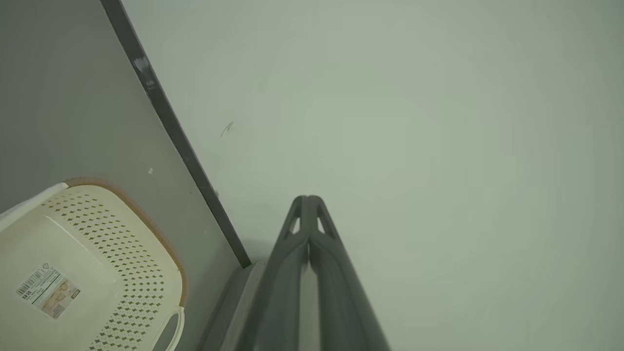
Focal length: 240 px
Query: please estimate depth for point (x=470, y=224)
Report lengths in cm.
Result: 64 centimeters.
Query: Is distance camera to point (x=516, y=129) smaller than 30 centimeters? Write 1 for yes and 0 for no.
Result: 0
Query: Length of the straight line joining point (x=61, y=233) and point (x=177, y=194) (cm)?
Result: 28 centimeters.
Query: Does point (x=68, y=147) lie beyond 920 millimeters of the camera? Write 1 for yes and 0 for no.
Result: 0
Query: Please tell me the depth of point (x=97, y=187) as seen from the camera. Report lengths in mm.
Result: 320 millimeters.
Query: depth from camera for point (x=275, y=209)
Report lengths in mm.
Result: 730 millimeters.
